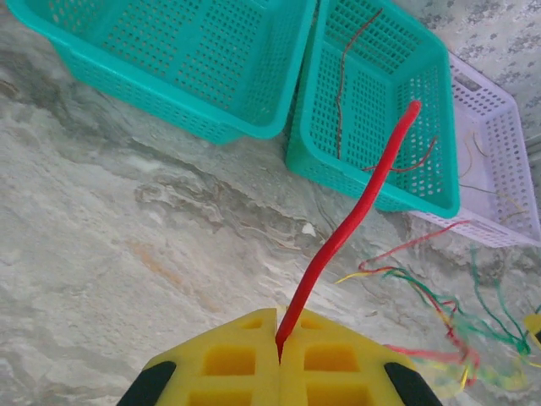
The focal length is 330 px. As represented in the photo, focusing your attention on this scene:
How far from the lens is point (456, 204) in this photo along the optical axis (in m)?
0.454

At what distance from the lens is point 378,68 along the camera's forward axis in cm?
62.5

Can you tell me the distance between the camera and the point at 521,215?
0.616 meters

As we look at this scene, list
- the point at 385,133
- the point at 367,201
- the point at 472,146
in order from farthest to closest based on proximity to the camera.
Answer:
the point at 472,146
the point at 385,133
the point at 367,201

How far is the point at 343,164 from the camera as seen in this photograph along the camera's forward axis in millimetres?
377

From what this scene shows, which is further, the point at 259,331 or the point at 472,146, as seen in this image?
the point at 472,146

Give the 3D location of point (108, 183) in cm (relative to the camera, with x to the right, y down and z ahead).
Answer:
(-17.9, -2.2, 35.5)

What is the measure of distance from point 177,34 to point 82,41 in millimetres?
198

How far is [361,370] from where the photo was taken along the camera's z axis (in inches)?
2.41

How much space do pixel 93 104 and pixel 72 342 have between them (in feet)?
0.822

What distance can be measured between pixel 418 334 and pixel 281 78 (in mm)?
411

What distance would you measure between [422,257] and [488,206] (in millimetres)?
247

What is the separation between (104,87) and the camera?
36.5 cm

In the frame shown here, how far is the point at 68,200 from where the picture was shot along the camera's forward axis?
0.332 meters

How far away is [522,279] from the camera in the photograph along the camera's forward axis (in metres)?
0.658

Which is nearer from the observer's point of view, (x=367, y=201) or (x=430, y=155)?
(x=367, y=201)

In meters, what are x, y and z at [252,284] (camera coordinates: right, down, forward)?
(-0.027, 0.097, 0.396)
